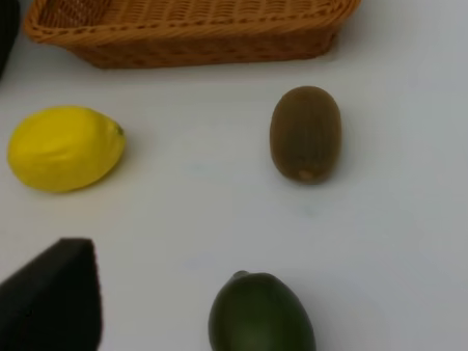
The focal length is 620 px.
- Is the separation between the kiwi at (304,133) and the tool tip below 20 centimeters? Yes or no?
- No.
